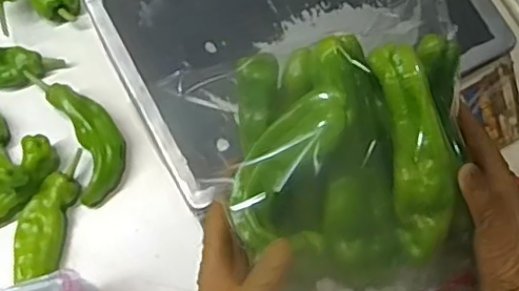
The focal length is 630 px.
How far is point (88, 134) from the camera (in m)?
0.622
